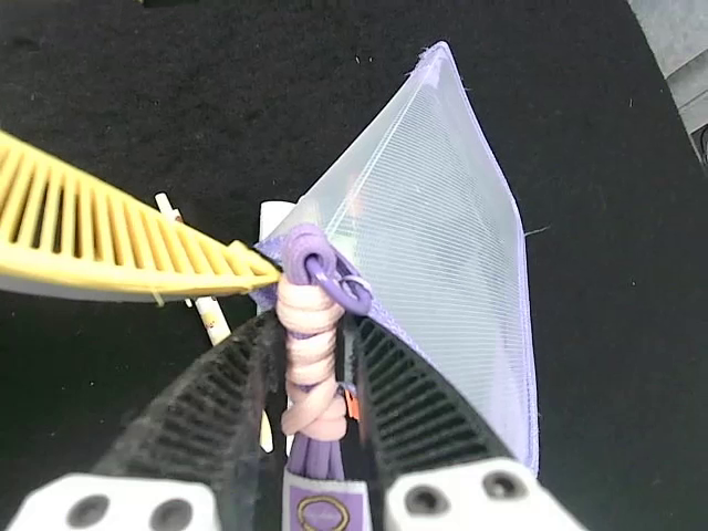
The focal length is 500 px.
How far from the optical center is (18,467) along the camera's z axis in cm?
23.6

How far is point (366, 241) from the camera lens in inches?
10.32

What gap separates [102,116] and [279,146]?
9.3 cm

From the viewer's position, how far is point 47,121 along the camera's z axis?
25.4 centimetres

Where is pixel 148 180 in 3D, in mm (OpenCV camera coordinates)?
(-105, -42, 266)

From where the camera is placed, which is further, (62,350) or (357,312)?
(62,350)

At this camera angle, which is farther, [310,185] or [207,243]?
[310,185]

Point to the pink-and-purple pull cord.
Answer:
[301,290]

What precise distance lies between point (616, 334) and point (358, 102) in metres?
0.234

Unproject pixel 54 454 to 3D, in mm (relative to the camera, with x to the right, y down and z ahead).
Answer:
(-140, 93, 241)

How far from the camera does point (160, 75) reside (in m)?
0.274

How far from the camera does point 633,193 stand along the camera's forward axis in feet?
1.187

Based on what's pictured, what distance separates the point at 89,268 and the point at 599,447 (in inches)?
13.45

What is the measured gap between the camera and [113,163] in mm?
262

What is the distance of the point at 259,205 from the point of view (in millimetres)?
282

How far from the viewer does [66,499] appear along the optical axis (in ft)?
0.246

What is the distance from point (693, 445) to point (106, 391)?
38.5 centimetres

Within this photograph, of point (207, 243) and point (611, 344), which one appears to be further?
point (611, 344)
